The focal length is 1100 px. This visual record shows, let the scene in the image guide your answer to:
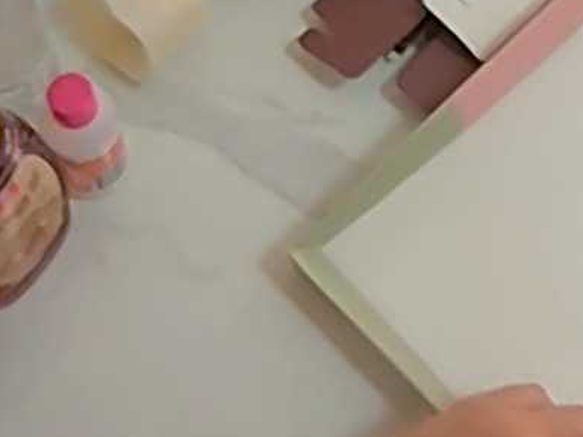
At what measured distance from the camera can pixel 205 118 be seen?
0.60 meters

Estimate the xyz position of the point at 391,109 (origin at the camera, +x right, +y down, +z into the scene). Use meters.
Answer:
(0.055, -0.060, 0.600)

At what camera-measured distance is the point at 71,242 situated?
57.9 cm

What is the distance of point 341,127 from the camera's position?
601 mm

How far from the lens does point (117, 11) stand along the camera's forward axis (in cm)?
55.0

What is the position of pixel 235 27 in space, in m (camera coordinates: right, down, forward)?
(-0.032, -0.109, 0.617)

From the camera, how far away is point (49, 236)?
53.9 centimetres

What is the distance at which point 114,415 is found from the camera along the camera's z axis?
0.54m

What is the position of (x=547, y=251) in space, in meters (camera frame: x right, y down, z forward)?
(0.154, 0.019, 0.665)

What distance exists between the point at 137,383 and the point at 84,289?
5.9cm

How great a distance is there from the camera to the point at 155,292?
0.57m

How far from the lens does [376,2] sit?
60.7 cm

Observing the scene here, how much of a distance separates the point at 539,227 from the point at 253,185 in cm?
18.9

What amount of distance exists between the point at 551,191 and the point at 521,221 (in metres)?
0.03

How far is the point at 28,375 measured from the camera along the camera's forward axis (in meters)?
0.55

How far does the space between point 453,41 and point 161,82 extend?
0.535 feet
